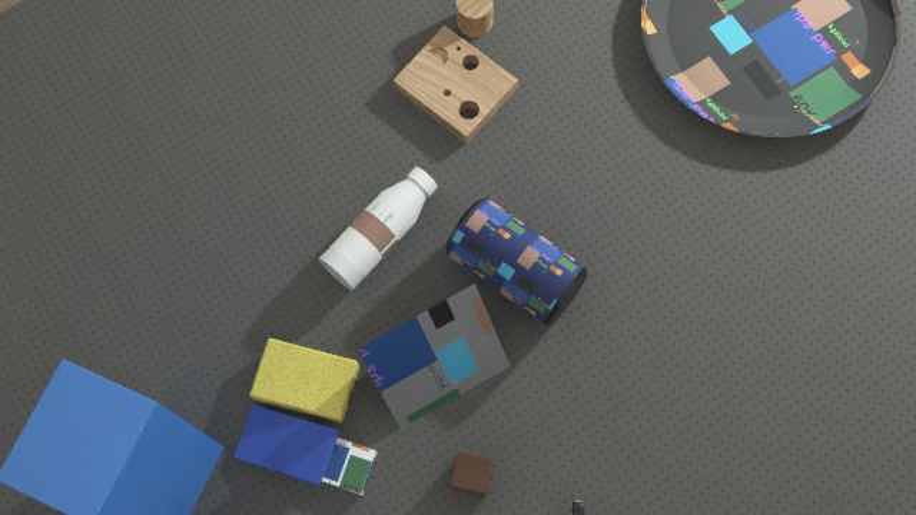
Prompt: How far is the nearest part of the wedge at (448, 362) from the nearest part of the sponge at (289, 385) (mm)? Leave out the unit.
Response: 8

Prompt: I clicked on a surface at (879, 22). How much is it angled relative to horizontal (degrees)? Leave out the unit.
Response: 29

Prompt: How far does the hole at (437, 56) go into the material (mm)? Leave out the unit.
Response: 3

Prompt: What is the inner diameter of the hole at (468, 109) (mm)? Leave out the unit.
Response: 21

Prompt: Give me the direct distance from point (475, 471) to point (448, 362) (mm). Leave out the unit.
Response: 101

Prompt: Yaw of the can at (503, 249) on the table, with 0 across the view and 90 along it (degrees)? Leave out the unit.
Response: 37

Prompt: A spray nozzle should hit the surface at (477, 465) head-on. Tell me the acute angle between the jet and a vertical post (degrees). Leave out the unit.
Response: 0

